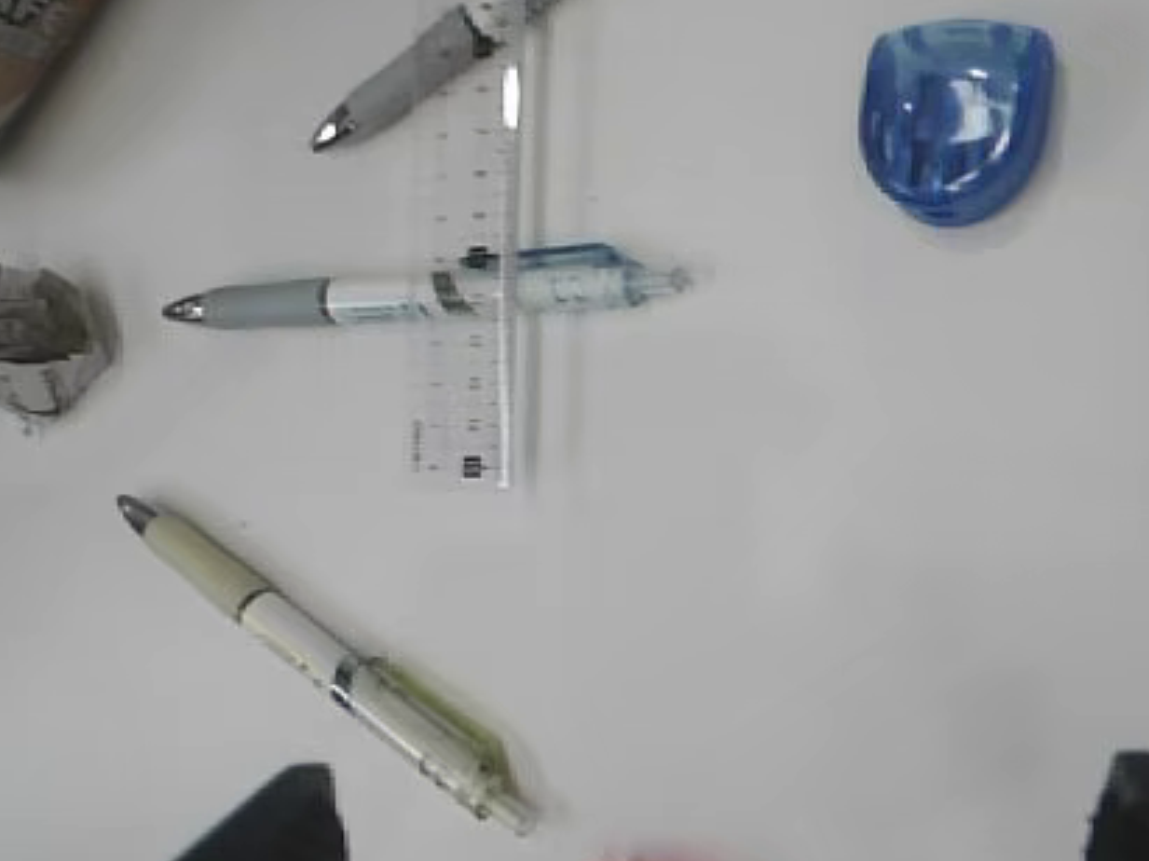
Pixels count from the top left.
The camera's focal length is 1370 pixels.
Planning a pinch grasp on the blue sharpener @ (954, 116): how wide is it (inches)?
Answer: 1.5 in
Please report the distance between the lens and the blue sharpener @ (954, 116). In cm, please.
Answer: 27.6 cm
